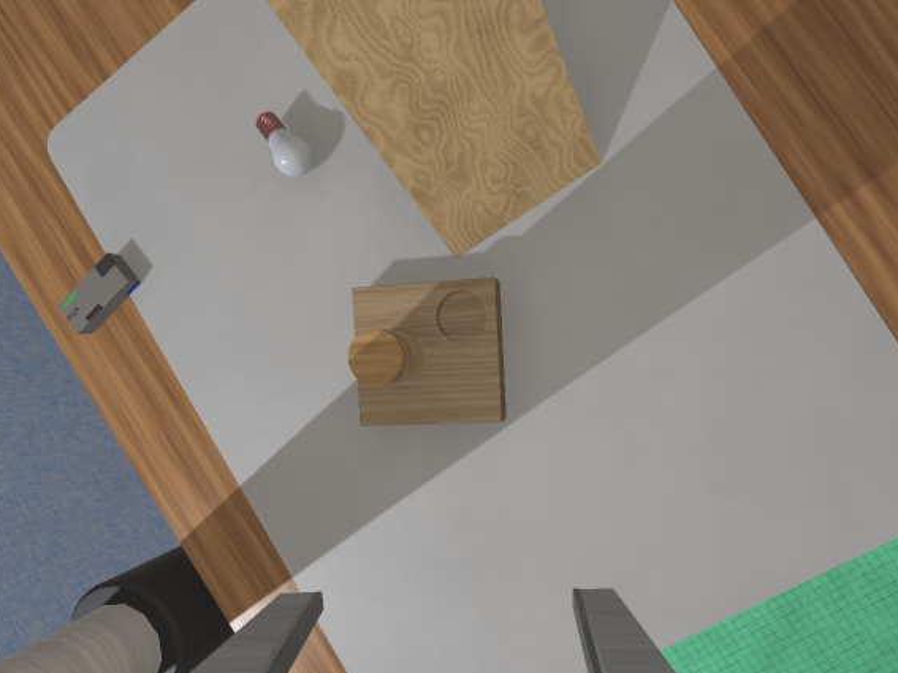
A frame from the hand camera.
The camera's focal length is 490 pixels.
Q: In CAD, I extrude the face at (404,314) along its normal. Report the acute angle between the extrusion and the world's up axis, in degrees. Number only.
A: 0
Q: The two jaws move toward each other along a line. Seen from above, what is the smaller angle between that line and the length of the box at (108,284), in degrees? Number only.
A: 38
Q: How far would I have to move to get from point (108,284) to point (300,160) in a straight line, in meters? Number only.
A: 0.158
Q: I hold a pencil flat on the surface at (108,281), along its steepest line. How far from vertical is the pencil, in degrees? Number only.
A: 90
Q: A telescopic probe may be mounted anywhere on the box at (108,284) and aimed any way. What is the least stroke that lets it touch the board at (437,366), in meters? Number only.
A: 0.160
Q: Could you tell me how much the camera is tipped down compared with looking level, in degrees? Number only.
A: 74
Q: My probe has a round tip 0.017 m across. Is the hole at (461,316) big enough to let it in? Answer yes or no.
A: yes
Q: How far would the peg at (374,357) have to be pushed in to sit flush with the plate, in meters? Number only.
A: 0.034
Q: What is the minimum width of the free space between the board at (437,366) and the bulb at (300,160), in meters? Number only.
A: 0.078
